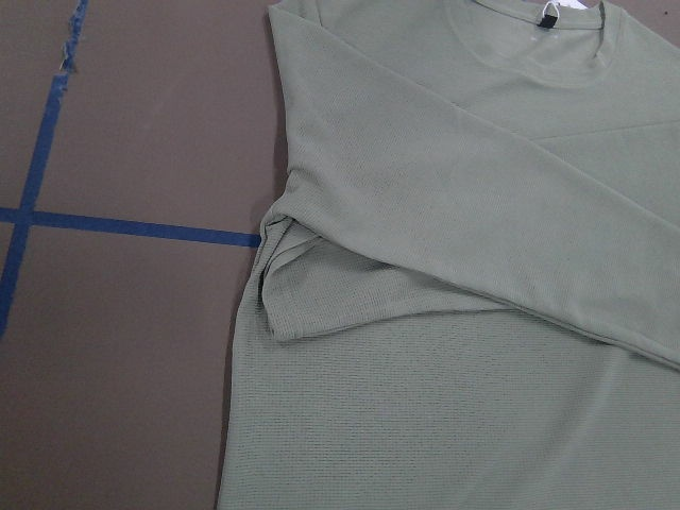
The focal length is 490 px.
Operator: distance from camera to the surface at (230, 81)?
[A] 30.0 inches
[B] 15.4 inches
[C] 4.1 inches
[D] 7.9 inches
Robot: B
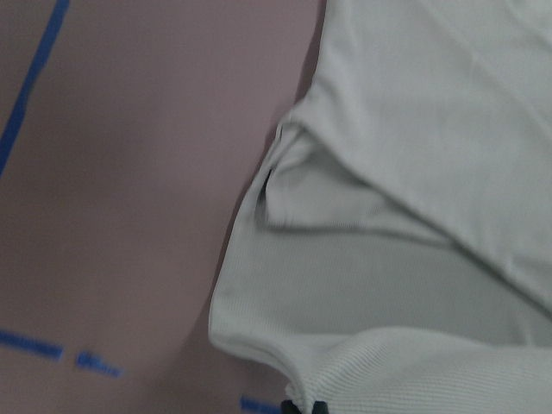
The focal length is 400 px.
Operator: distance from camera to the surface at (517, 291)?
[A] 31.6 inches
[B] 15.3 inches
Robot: B
